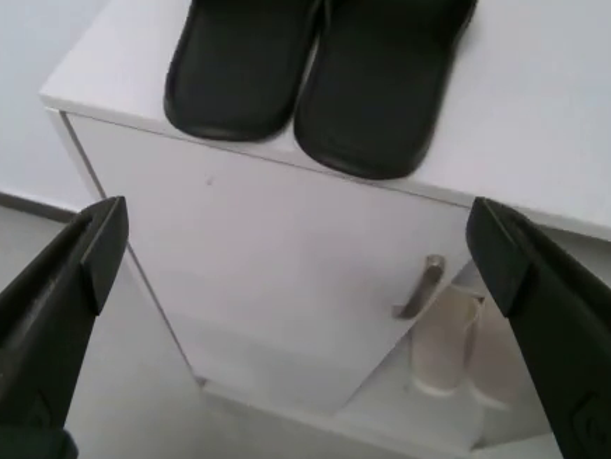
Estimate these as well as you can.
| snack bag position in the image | snack bag not found |
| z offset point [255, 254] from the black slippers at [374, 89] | 10.1 centimetres |
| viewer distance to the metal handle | 33.9 centimetres |
